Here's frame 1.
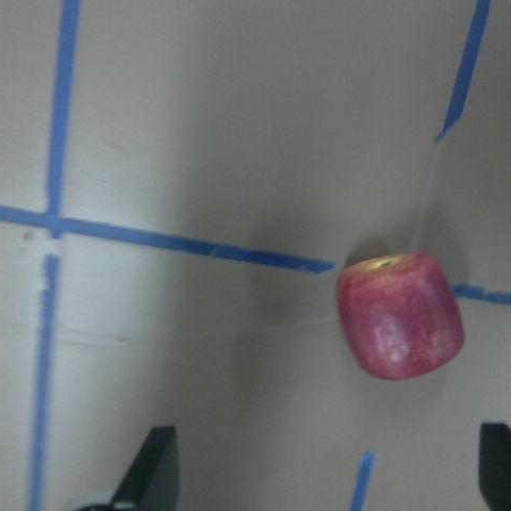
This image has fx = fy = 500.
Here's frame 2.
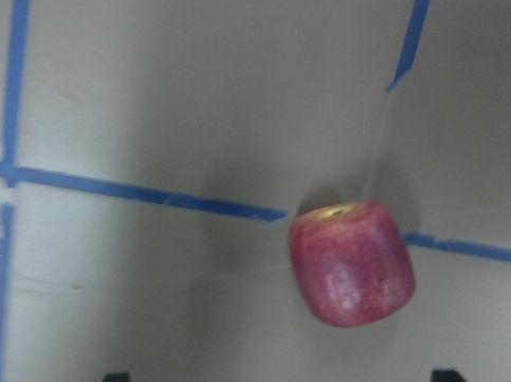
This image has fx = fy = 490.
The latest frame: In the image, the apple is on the right.
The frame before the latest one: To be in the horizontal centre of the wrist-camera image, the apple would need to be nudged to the left.
